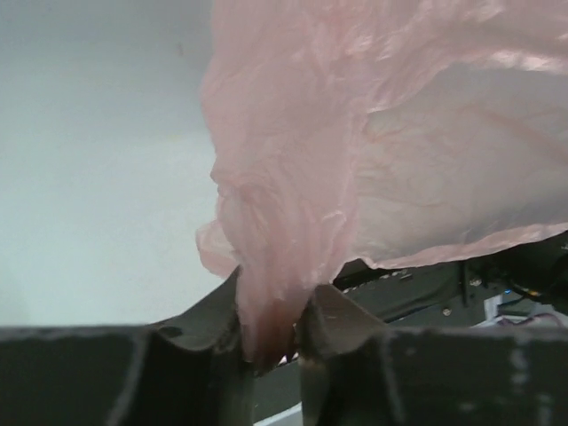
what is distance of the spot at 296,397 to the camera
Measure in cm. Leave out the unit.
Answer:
43.2
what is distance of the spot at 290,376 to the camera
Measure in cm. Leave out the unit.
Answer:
42.4
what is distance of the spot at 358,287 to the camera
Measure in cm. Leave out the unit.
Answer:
43.9
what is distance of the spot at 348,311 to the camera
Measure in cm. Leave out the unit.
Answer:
8.5
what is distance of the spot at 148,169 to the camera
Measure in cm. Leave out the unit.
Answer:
33.5
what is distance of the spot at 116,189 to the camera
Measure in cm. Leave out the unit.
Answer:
32.9
